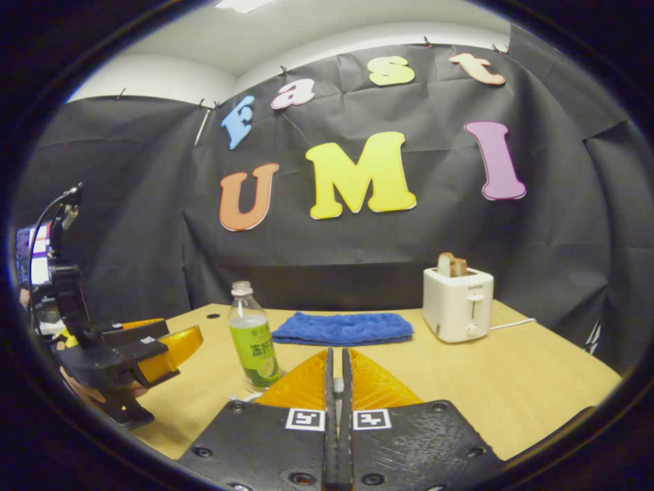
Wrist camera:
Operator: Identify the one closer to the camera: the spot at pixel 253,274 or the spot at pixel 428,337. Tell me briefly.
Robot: The spot at pixel 428,337 is in front.
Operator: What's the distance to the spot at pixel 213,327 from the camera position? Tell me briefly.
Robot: Looks like 59.6 centimeters.
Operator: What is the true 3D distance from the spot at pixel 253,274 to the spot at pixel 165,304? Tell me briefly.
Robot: I'd say 53.6 centimeters.
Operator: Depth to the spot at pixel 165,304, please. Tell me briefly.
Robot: Looks like 83.6 centimeters.
